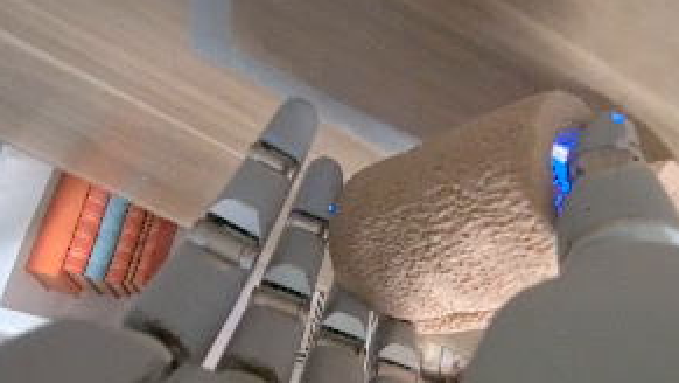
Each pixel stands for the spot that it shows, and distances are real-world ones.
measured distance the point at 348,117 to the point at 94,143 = 0.23 meters.
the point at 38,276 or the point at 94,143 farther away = The point at 38,276.
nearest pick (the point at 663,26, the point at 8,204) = The point at 663,26.
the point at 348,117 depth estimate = 0.25 meters.
